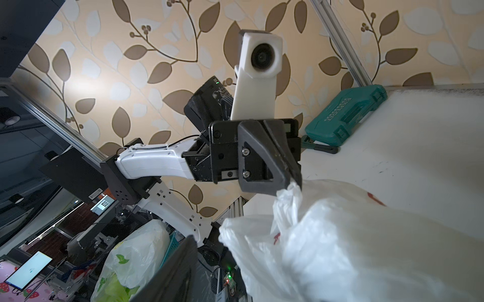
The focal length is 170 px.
> Is the bag at pixel [335, 257] right of the gripper or left of it? Answer in a sentence.
To center on the bag at pixel [335, 257], the arm must translate right.
